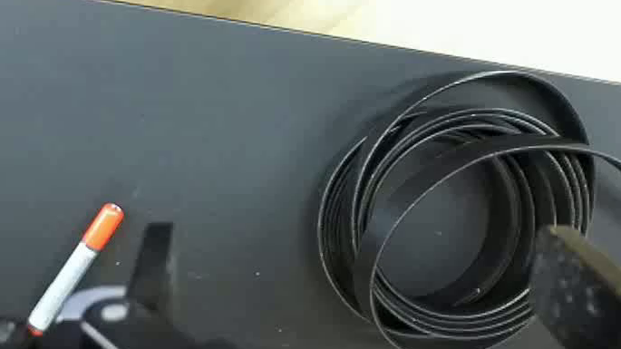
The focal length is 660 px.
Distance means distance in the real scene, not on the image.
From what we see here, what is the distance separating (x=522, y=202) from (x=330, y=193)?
0.551 ft

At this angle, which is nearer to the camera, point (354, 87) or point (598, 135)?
point (354, 87)

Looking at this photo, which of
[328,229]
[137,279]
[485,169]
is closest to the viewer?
[137,279]

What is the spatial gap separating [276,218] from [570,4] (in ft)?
4.110

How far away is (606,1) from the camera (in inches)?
62.82

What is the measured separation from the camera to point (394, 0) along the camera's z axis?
1489 mm

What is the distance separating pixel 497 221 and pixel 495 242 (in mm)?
18

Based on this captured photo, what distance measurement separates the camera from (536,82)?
57.3cm

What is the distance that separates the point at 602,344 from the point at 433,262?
1.560 ft

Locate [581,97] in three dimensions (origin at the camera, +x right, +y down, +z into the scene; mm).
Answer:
(229, -66, 600)

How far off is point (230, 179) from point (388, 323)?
17.4 centimetres

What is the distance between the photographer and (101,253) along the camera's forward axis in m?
0.545

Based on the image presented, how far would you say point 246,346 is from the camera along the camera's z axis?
597 mm

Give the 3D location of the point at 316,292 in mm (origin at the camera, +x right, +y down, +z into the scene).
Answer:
(4, 105, 597)

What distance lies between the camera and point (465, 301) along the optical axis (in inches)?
23.30

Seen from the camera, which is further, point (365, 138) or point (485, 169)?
point (485, 169)

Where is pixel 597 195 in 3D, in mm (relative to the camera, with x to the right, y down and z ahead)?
(252, 19, 625)

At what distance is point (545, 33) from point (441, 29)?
0.247 metres

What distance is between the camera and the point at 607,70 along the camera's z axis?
5.382 feet

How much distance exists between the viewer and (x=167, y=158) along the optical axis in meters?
0.536

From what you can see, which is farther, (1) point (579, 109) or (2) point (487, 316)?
(1) point (579, 109)

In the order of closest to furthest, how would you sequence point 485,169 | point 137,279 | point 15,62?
point 137,279 < point 15,62 < point 485,169

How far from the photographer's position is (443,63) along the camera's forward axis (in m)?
0.565
